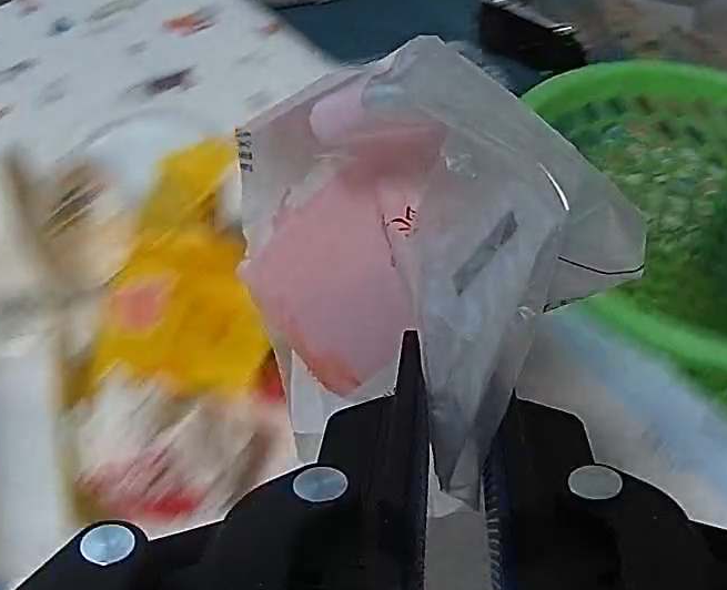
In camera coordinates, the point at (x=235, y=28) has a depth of 46.1 centimeters.
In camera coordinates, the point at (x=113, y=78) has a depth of 43.0 centimeters.
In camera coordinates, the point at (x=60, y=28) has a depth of 47.8 centimeters.
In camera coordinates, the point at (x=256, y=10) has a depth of 47.6 centimeters.
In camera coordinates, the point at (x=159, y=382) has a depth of 24.5 centimeters.
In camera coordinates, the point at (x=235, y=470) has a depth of 22.7 centimeters.
